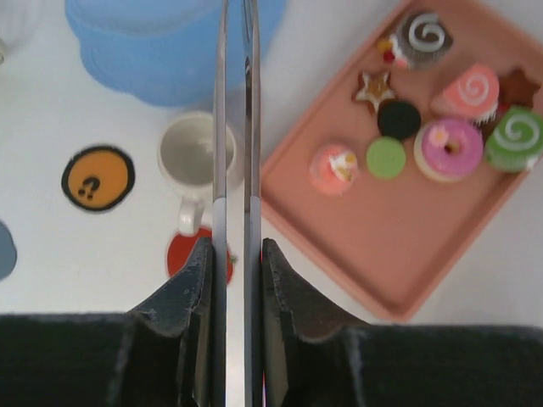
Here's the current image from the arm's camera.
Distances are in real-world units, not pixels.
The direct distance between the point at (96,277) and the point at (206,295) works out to 39 centimetres.
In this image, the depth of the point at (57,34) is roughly 45 centimetres.
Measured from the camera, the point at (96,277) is 42 centimetres away.
